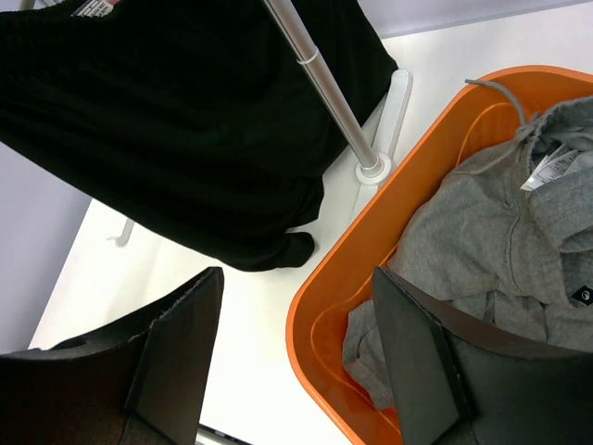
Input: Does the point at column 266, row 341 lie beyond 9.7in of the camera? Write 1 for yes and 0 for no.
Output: 1
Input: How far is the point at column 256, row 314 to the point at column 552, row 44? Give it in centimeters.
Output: 59.8
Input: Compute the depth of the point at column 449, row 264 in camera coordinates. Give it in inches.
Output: 15.3
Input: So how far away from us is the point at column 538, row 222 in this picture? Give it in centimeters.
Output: 30.1
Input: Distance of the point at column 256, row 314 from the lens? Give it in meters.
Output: 0.562
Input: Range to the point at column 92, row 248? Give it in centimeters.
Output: 79.1
